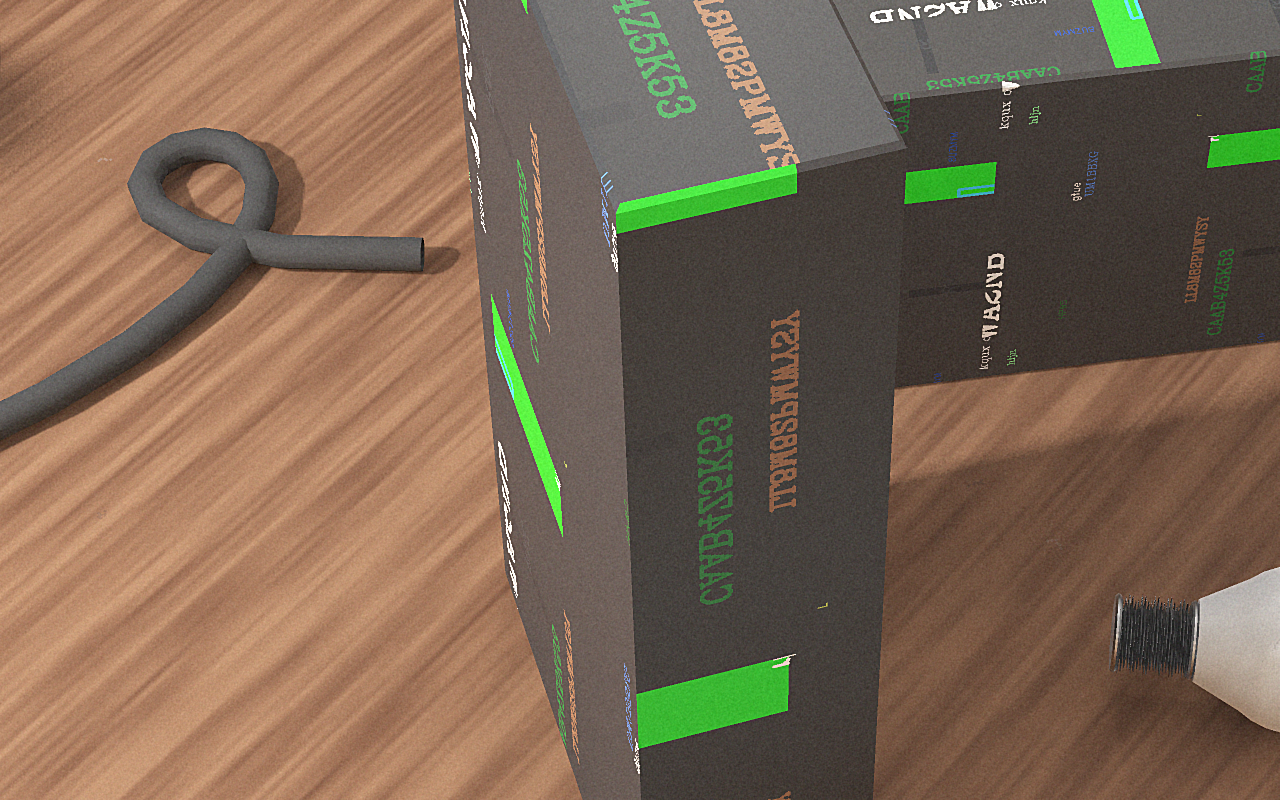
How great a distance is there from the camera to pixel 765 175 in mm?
381

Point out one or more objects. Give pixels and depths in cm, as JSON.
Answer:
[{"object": "bulb", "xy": [1210, 643], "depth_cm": 53.1}]

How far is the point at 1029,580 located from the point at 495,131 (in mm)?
158

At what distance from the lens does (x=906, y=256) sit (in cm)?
57.0

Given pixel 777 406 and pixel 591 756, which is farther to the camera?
pixel 591 756

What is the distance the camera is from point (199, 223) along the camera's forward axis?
0.621 meters

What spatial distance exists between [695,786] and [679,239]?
116mm

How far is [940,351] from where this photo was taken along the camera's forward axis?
59.1cm

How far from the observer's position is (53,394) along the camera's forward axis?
594mm

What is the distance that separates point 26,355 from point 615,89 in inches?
9.75

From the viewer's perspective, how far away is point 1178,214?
572mm

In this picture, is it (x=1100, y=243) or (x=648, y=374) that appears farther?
(x=1100, y=243)

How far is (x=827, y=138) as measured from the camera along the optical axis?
1.260ft

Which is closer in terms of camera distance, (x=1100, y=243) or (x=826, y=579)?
(x=826, y=579)

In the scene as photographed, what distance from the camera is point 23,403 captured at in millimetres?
592

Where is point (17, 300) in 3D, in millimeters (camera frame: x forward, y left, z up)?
(618, 121, 19)

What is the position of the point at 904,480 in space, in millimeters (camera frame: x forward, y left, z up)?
(582, -48, -15)
